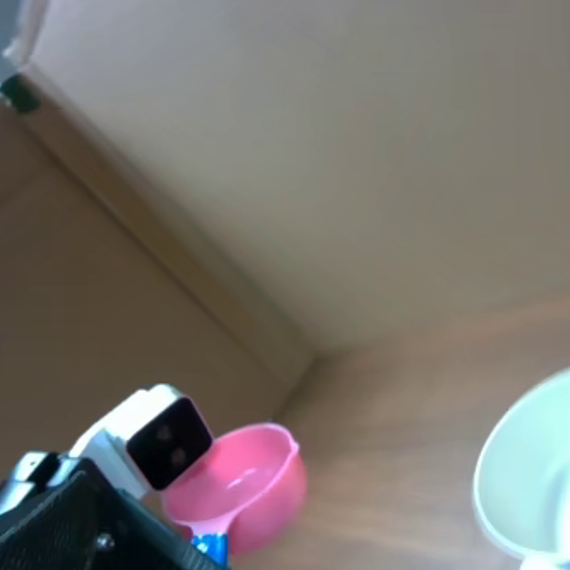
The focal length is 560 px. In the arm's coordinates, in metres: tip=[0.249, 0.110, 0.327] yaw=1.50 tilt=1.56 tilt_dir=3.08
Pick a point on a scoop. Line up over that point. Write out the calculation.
Scoop: at (231, 529)
Spot straight below the gripper: below the picture
Gap right in the picture ≈ -0.129 m
Gap up in the picture ≈ 0.113 m
Picture right, in the arm's axes = (cos(yaw), sin(yaw)) = (cos(1.50), sin(1.50)) = (0.071, 0.997)
Picture up, in the arm's axes = (-sin(yaw), cos(yaw)) = (-0.997, 0.071)
Move = gap right × picture right + gap up × picture up = -0.129 × (0.071, 0.997) + 0.113 × (-0.997, 0.071) = (-0.122, -0.121) m
Goal = tip + move = (0.249, 0.110) + (-0.122, -0.121) = (0.127, -0.011) m
Length of the move = √((-0.122)² + (-0.121)²) = 0.172 m
Lined up to begin with (within 0.02 m)? 0.172 ≥ 0.02, so no
